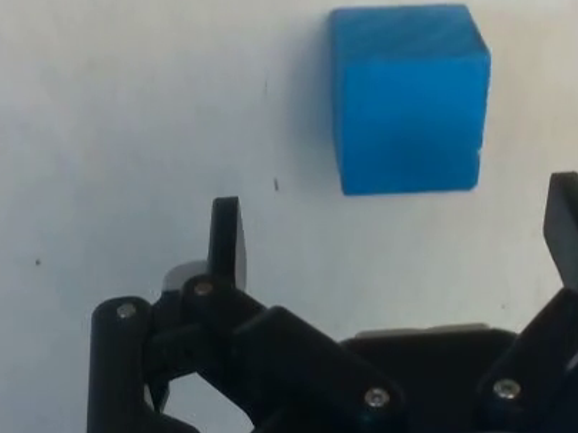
How much is the width of the blue cube at x=408, y=99 in centimetres? Digits only.
5.0

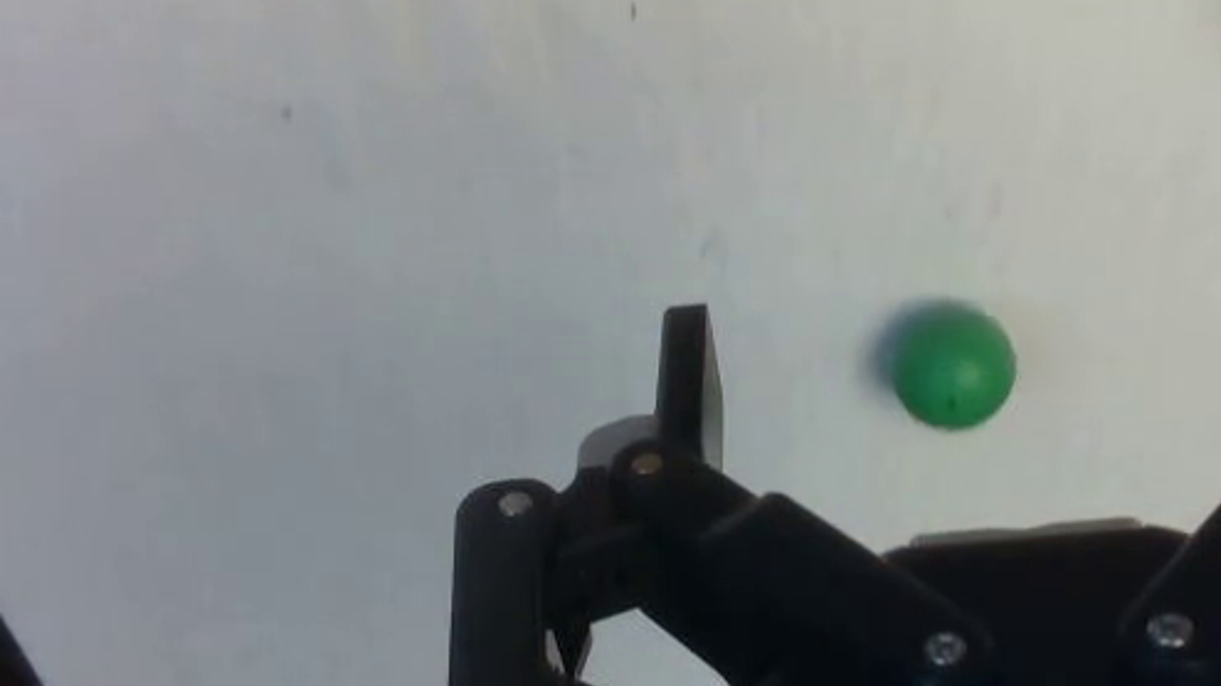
How much is the width of the ball at x=950, y=368 in centimetres? Digits only.
4.1

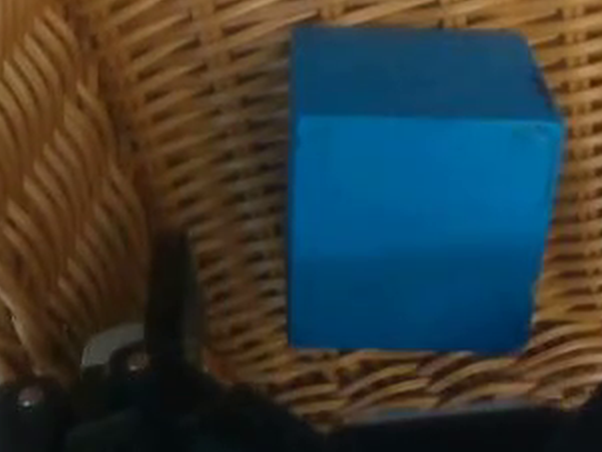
How much is the width of the cube at x=419, y=191 in centimetres? Digits only.
5.0

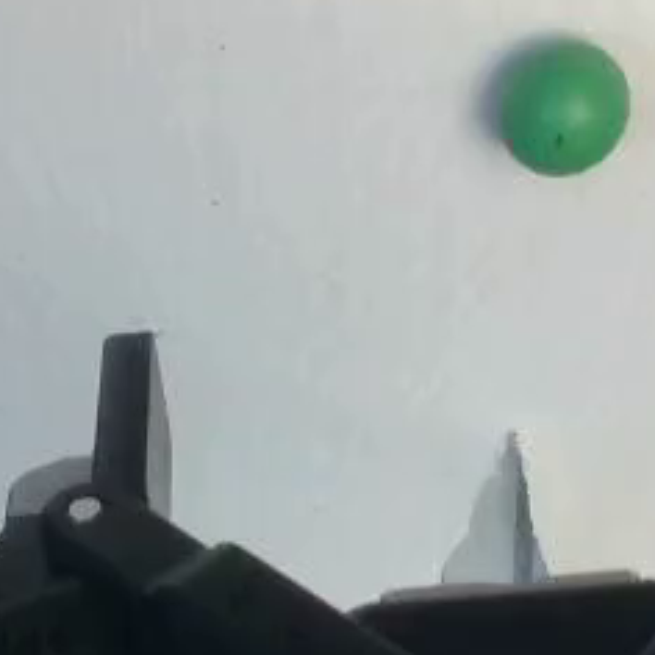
How much is the width of the green ball at x=559, y=106 in centimetres? Digits only.
4.2

